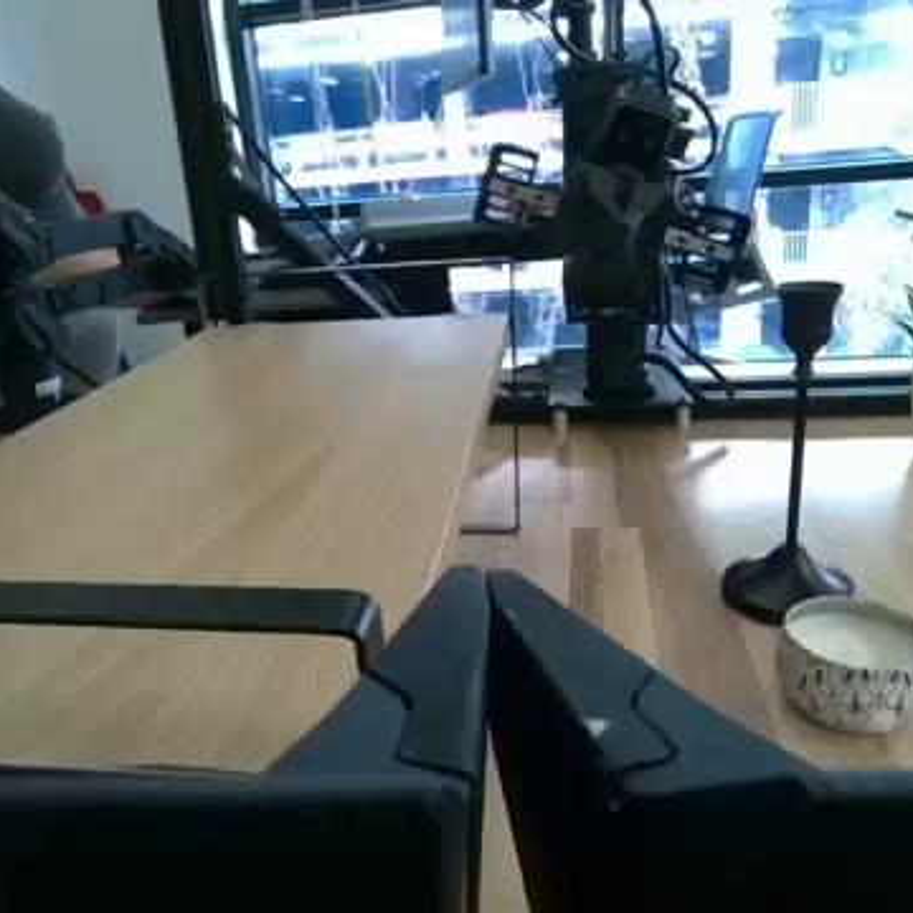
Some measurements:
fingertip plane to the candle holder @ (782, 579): 29cm
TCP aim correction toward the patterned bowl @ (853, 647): Right 18cm, down 15cm
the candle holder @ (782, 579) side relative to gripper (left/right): Right
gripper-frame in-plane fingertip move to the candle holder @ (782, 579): Right 18cm, down 16cm
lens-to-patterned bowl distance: 37cm
